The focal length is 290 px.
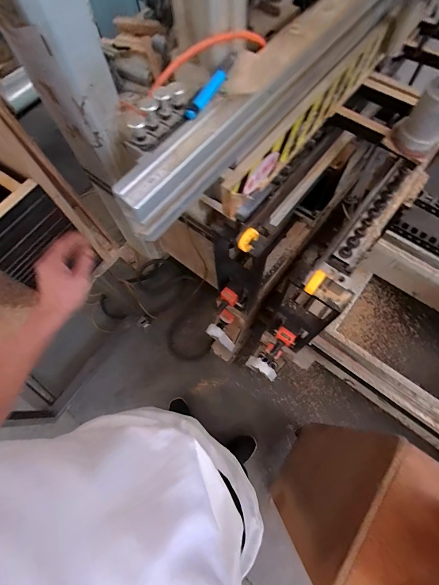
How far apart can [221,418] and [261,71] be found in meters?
1.352

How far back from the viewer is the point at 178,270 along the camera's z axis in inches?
67.16

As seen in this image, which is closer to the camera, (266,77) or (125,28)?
(266,77)

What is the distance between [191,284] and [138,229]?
1267 mm

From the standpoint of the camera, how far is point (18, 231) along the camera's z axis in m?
0.632

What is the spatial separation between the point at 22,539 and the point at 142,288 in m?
1.586

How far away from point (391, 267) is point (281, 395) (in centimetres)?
83.2

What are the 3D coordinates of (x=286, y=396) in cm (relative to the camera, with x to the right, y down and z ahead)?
(32.9, 50.9, 142.8)

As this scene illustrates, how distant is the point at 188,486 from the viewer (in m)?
0.307

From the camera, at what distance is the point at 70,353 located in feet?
5.116

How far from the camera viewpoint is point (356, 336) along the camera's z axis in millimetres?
1536

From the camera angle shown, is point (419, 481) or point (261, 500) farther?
point (261, 500)

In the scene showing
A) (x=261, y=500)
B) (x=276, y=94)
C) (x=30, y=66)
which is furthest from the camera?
(x=261, y=500)

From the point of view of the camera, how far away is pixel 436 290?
1.417 metres

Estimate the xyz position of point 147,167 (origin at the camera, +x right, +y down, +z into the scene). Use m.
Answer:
(-0.078, -0.136, 0.317)

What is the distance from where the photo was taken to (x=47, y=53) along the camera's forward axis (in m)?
0.728

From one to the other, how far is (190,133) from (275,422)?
4.441 ft

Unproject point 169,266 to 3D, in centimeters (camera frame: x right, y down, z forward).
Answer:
(-29.5, -15.4, 171.6)

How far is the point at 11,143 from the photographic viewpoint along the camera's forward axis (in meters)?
0.858

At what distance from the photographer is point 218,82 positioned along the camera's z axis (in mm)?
353

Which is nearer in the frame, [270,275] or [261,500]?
[270,275]

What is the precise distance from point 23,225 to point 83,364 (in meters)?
1.026

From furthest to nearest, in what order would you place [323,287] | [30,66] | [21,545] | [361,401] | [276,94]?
[361,401], [30,66], [323,287], [276,94], [21,545]
